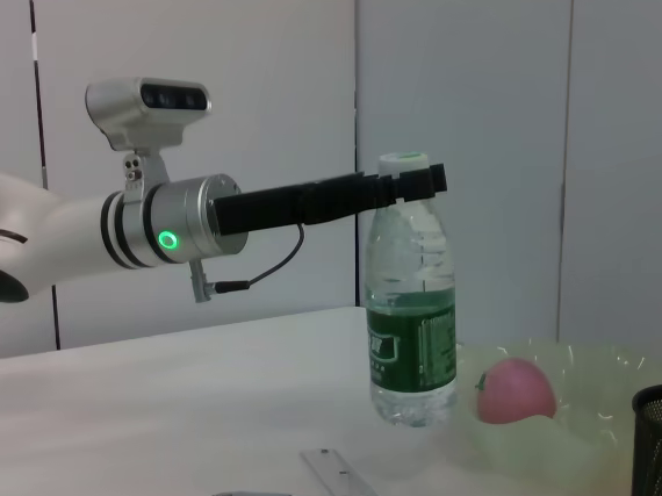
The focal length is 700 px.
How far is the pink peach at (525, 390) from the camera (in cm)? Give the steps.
Real span: about 5.8 cm
Endpoints: (481, 390), (552, 390)
Span in the image = 552 - 481 = 71 px
Distance from the camera = focal length * real span / span in the image = 700 * 5.8 / 71 = 57.2 cm
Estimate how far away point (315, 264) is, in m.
1.019
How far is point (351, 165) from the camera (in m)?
1.013
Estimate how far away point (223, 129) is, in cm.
92.2
